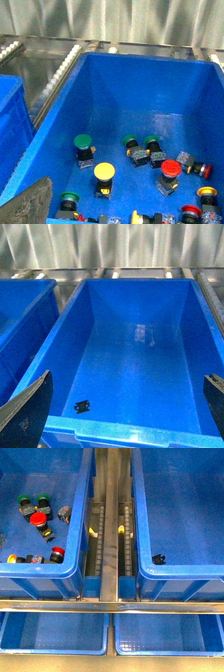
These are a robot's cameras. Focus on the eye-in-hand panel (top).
<question>Side offset from my fingertips to the green-capped buttons at column 82, row 142? Measure in cm.</question>
<answer>Left: 10.1 cm</answer>
<question>How far is the green-capped buttons at column 82, row 142 from where the picture was taken? Measure in cm.</question>
<answer>51.1 cm</answer>
<question>Does the yellow-capped button at column 104, row 171 appear on the left or right relative to the tool tip?</question>
<answer>Left</answer>
<question>Q: lateral offset of the red-capped button at column 171, row 168 from the end effector's fingertips. Measure in cm.</question>
<answer>Right: 8.2 cm</answer>
